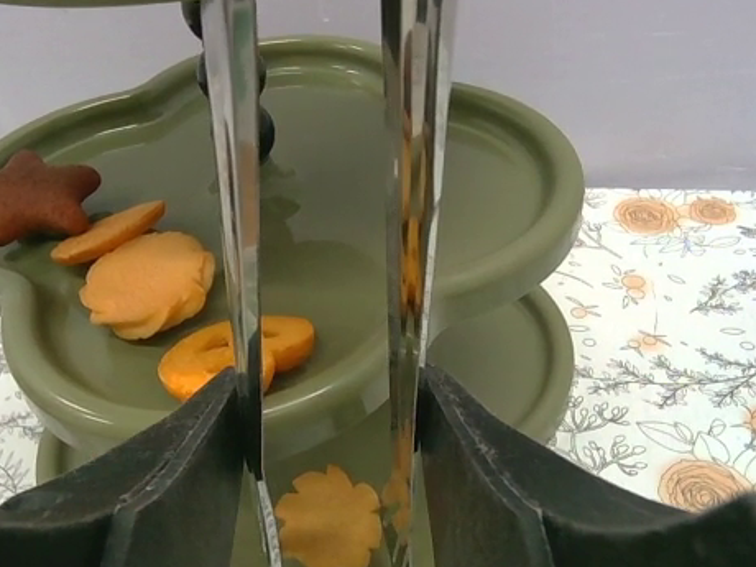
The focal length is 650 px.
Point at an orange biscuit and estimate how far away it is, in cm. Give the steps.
Location: (132, 222)
Endpoints: (56, 262), (163, 204)
Size in the image = √((163 − 56)² + (262 − 204)²) = 122 px
Real size ≈ 4.1 cm
Distance = focal length × real size / size in the image = 650 × 4.1 / 122 = 21.8 cm
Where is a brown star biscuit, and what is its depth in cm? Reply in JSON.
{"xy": [33, 198], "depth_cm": 23.5}
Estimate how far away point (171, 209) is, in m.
0.242
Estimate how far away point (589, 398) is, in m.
0.326
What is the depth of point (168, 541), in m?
0.080
